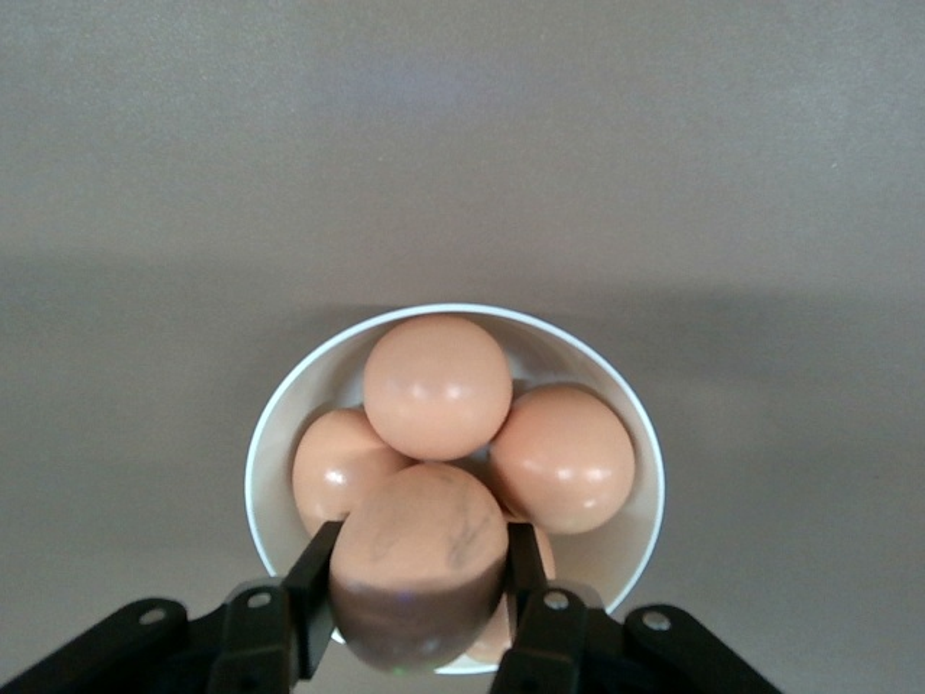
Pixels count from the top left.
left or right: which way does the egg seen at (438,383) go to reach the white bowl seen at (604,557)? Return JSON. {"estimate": "right"}
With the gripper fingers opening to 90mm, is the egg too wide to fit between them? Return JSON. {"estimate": false}
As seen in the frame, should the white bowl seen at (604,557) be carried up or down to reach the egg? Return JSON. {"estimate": "up"}
